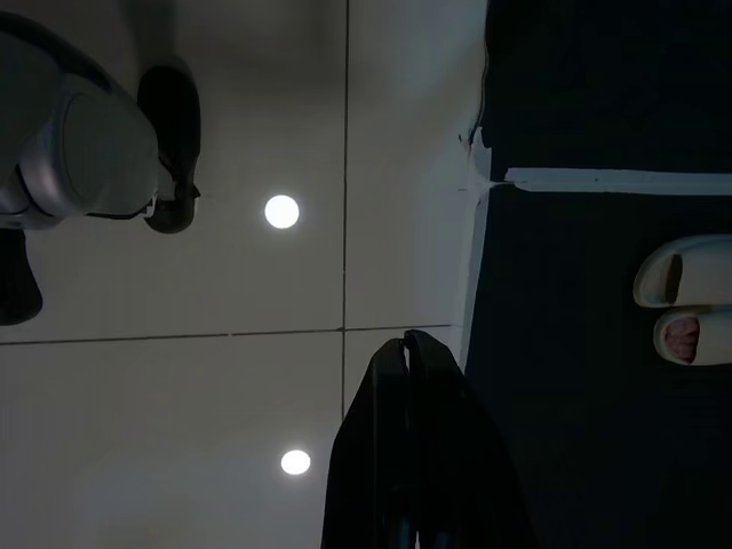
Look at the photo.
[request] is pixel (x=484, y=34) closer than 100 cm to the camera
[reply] Yes.
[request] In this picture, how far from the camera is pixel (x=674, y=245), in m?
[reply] Estimated at 0.676 m.
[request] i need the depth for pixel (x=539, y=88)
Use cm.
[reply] Its depth is about 61.1 cm.
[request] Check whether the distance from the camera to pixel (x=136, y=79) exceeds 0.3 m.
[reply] Yes.
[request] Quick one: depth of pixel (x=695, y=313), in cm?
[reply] Roughly 68.8 cm from the viewpoint.
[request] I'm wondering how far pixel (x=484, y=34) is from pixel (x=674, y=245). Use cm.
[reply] I'd say 40.8 cm.
